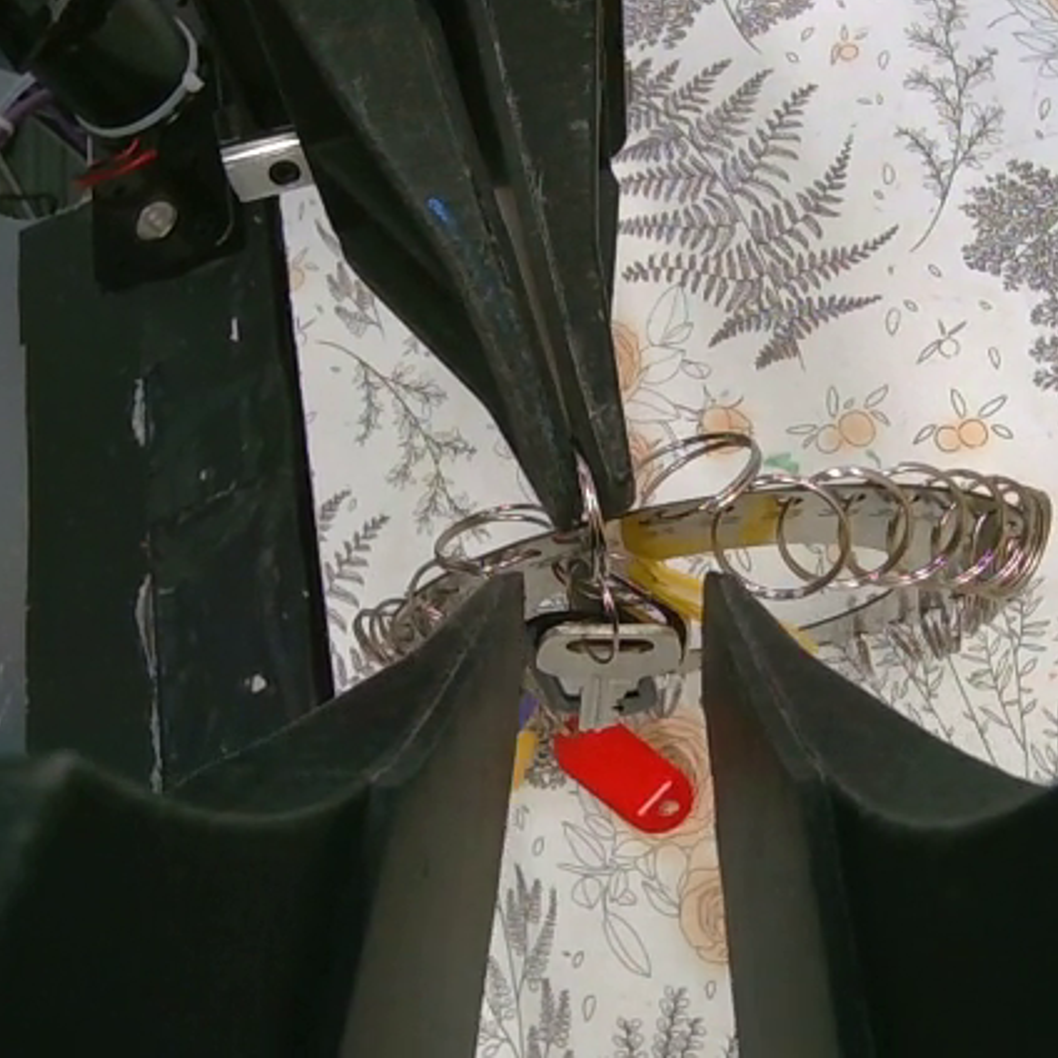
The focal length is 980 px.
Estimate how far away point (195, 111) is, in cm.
44.3
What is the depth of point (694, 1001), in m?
0.281
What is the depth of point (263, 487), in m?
0.376
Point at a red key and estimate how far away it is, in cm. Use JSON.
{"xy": [610, 759], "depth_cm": 29.3}
